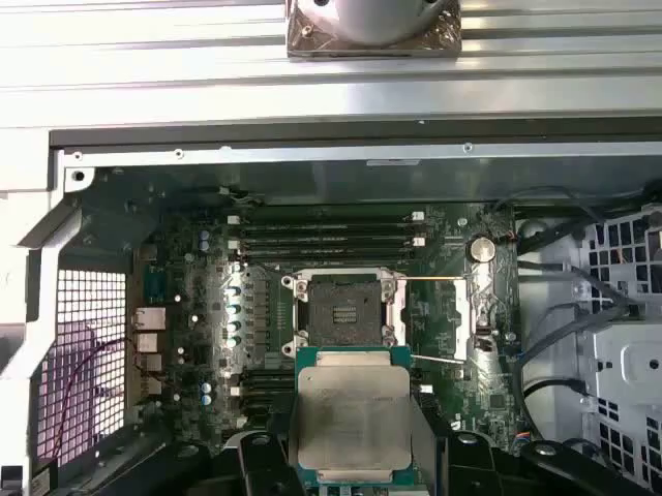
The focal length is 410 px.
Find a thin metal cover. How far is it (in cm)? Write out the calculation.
Location: (355, 426)
Edges: (352, 367), (355, 470)
Apparent size = √((355 − 352)² + (470 − 367)²) = 103 px
True size ≈ 3.8 cm
Distance = focal length × true size ÷ apparent size = 410 × 3.8 ÷ 103 = 15.1 cm
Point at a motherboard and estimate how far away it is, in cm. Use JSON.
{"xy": [256, 281], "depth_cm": 33.7}
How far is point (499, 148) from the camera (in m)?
0.194
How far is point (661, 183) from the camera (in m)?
0.281
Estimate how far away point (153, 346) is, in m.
0.310
